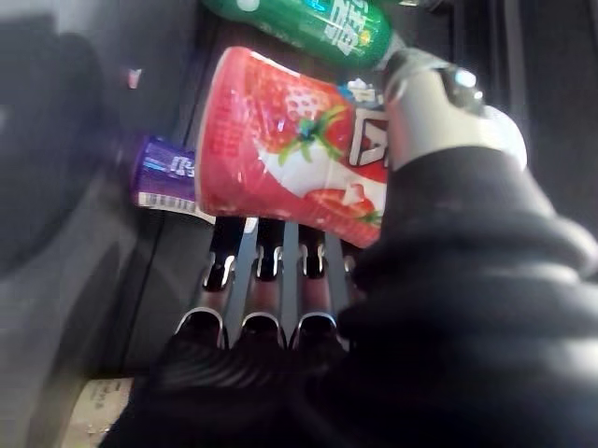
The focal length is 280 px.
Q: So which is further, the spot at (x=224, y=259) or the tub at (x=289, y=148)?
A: The spot at (x=224, y=259) is more distant.
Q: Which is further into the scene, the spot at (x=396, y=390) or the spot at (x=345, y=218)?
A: The spot at (x=345, y=218) is more distant.
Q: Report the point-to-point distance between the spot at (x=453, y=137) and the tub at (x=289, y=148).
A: I get 4.5 centimeters.
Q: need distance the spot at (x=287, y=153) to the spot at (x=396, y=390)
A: Best guess: 6.6 centimeters.
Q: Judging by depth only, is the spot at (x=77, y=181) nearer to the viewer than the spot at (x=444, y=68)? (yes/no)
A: no
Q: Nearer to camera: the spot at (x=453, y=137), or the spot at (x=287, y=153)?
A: It's the spot at (x=453, y=137).
